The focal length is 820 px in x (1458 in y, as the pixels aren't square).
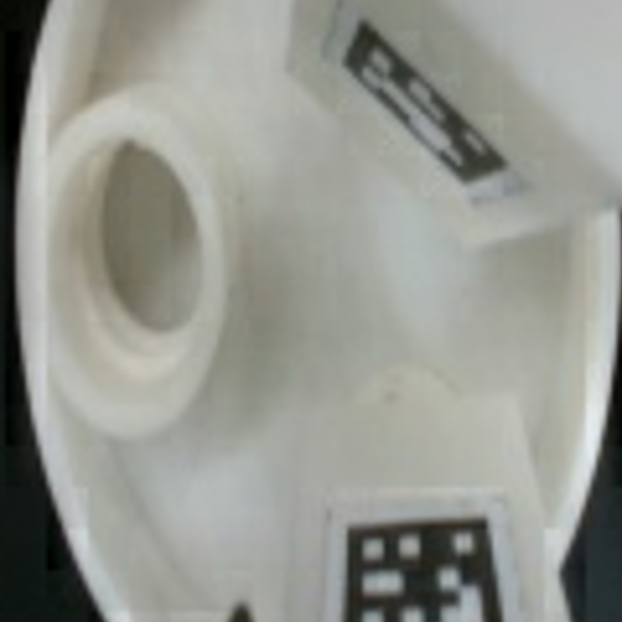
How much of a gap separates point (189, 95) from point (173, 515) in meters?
0.05

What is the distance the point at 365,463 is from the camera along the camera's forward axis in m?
0.11

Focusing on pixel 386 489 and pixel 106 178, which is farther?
pixel 106 178

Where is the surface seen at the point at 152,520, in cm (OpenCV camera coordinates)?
(-3.1, 2.3, 16.4)

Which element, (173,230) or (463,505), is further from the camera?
(173,230)

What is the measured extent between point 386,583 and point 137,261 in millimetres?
85

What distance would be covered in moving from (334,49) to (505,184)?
0.086 feet

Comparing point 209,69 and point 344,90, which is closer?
point 344,90

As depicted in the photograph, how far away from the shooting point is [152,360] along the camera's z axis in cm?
14.8

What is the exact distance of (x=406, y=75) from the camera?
0.10m

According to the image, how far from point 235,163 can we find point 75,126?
31 mm

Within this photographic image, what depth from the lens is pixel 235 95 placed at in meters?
0.15

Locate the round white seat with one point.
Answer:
(163, 427)

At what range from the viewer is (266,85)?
15.4 centimetres

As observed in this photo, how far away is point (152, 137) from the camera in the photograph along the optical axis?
0.14 metres

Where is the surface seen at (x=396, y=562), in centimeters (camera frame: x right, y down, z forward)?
(1.0, 1.6, 9.3)

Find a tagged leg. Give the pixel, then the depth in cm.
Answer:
[427,557], 9.3 cm

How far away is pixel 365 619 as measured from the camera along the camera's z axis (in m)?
0.09

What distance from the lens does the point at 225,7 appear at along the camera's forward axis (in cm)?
15.3
